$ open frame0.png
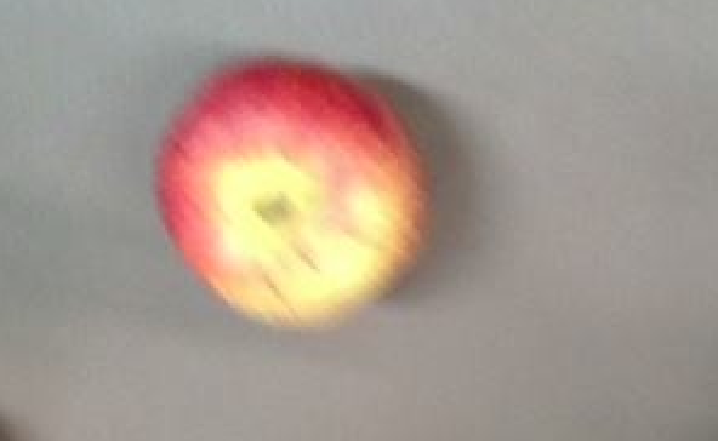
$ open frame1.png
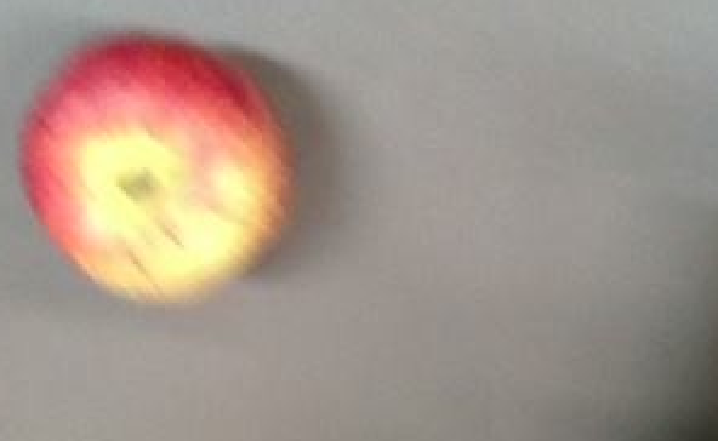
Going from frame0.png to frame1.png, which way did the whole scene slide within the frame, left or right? left
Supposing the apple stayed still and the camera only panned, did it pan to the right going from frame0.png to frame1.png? yes
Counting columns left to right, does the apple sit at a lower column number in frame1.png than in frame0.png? yes
